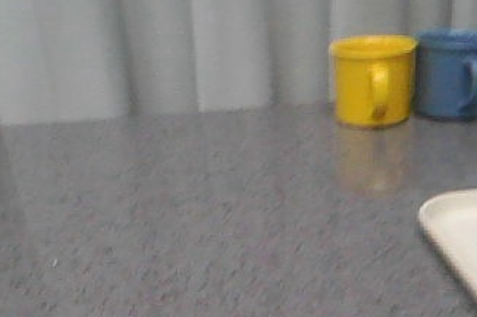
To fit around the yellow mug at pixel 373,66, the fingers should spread 6.8 centimetres.
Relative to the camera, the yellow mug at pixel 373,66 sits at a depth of 60.6 centimetres.
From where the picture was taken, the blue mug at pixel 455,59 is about 61.2 centimetres away.
